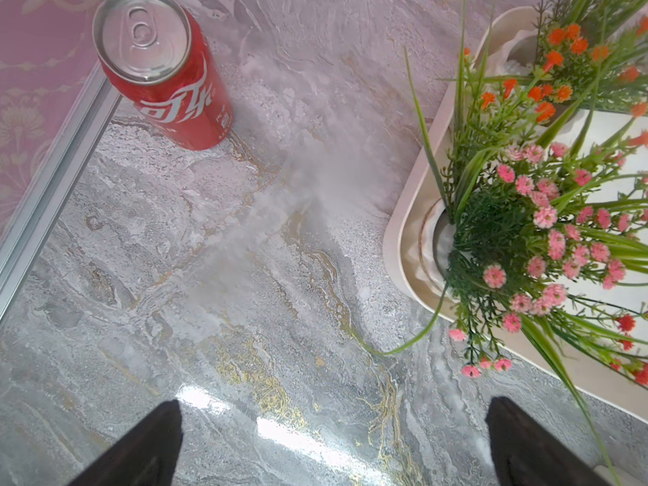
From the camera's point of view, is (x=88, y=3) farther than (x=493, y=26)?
Yes

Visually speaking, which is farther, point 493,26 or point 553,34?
point 493,26

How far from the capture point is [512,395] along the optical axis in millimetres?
323

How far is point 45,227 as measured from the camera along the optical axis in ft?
0.94

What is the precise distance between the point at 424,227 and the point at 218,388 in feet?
0.74

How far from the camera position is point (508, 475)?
3.38 inches

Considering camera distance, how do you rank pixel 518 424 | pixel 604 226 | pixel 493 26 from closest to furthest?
pixel 518 424, pixel 604 226, pixel 493 26

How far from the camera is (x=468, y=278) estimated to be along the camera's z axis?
20.2 cm

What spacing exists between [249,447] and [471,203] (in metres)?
0.28

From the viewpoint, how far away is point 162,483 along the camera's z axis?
0.09 metres

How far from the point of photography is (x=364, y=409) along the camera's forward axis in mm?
309

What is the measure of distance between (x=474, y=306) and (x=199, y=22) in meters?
0.33

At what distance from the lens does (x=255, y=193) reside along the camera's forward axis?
303 millimetres

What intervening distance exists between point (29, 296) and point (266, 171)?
225 millimetres

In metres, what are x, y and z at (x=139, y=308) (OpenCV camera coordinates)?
(-0.164, 0.055, 0.292)

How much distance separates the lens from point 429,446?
1.030 ft

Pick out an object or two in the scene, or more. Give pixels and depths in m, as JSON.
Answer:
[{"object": "pink plant", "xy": [538, 230], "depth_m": 0.163}, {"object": "red cola can", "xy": [161, 64], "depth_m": 0.187}]

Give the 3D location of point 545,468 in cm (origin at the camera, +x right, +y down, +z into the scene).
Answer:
(5.0, 4.8, 7.1)
